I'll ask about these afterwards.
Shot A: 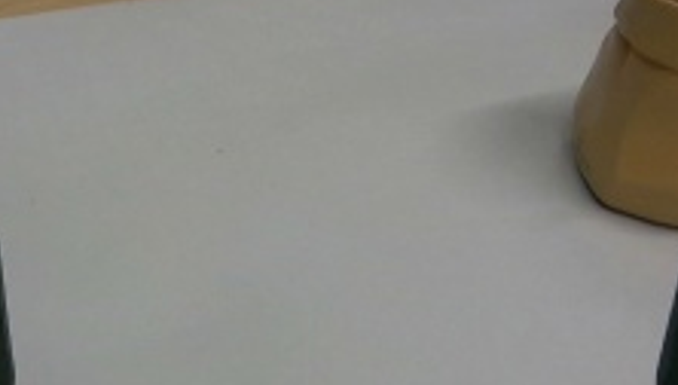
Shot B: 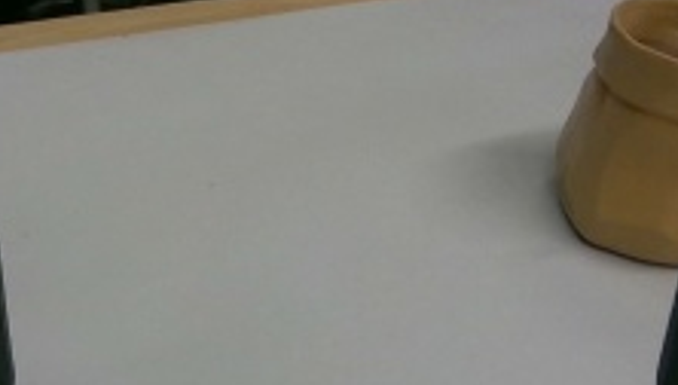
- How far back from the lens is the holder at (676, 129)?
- roughly 9.5 in
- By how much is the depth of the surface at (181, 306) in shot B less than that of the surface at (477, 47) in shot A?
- 5.9 in
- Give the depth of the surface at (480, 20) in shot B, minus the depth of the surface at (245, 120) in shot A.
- 6.5 in
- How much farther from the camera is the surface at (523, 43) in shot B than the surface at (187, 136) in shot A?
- 5.9 in
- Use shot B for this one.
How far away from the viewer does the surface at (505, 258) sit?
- roughly 10.5 in
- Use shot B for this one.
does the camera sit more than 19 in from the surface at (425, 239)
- no
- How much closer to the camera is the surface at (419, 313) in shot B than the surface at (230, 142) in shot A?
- 2.2 in
